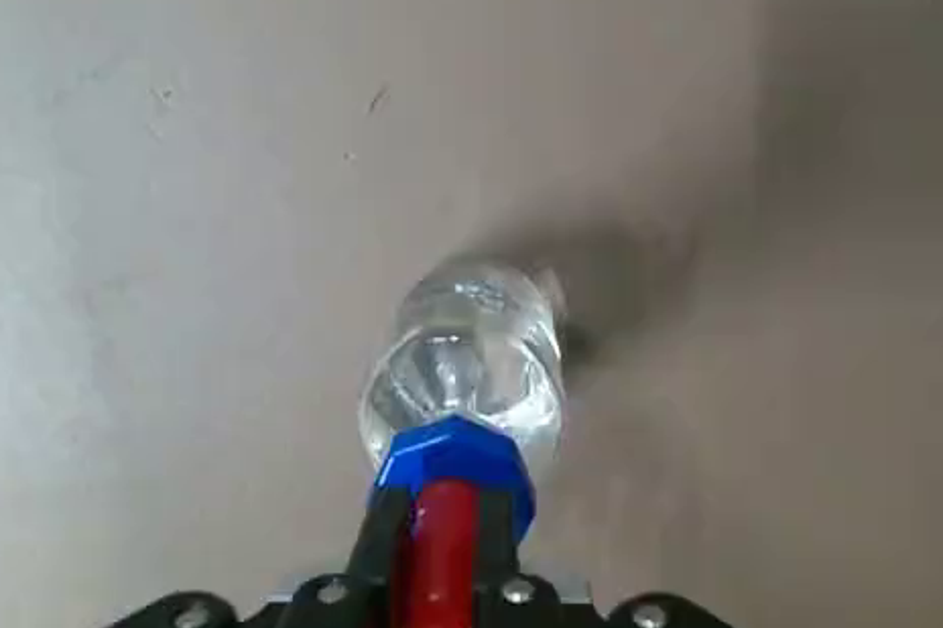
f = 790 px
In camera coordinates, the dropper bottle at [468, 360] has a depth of 21 centimetres.
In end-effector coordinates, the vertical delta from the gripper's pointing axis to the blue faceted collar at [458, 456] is 1 centimetre up.
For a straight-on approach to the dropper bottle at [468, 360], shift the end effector 0 centimetres to the right and 2 centimetres up.
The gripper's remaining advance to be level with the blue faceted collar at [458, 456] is 1 centimetre.
